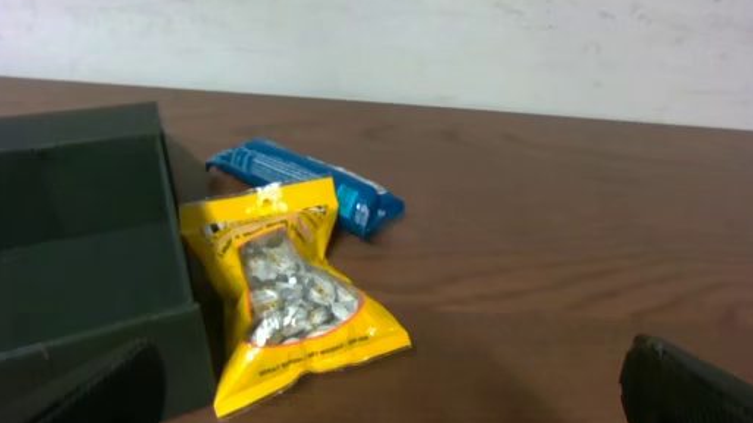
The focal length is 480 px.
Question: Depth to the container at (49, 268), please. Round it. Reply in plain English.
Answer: I'd say 0.33 m.

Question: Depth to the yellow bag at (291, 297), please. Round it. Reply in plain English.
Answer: I'd say 0.28 m.

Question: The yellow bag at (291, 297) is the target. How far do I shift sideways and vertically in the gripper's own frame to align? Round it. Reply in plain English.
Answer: Shift 0.06 m to the left and 0.10 m down.

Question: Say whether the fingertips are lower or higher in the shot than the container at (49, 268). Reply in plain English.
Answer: In the shot, the fingertips appear lower than the container at (49, 268).

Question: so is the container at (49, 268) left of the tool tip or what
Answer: Yes

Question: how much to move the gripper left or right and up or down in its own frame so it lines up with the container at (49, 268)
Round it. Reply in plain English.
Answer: The in-plane displacement from the gripper axis to the container at (49, 268) amounts to 0.24 m to the left and 0.11 m down.

